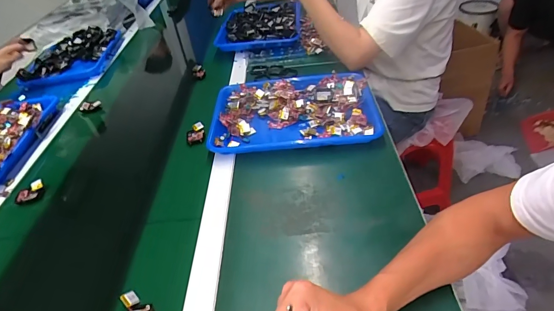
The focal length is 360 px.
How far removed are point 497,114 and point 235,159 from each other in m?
1.638

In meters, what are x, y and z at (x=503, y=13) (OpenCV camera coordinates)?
(1.161, -0.731, 1.831)

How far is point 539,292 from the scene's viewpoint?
111.9cm

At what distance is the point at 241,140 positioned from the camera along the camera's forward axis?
27.67 inches

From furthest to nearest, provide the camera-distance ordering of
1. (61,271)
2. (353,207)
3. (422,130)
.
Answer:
(422,130) > (61,271) > (353,207)

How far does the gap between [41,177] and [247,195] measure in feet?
1.367

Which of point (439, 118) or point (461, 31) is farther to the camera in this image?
point (461, 31)

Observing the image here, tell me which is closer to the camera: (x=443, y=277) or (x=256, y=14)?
(x=443, y=277)

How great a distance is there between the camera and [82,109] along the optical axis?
86.8 cm

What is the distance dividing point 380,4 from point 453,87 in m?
0.866

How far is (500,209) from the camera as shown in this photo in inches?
17.11

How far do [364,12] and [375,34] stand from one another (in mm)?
322

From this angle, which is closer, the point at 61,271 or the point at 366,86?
the point at 61,271

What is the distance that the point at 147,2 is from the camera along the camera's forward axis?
5.426ft

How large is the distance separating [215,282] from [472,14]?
84.52 inches

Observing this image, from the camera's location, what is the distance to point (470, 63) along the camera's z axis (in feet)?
4.742

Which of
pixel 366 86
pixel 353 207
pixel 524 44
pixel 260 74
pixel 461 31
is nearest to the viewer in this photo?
pixel 353 207

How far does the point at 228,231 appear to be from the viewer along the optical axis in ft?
1.779

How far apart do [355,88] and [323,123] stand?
122 millimetres

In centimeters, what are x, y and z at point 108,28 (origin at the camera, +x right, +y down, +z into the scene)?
(-57.5, -43.2, 121.6)

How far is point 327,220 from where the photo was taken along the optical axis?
0.540 meters

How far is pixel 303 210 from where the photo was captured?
559mm

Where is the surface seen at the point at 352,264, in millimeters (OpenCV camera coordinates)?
(103, 148, 487)
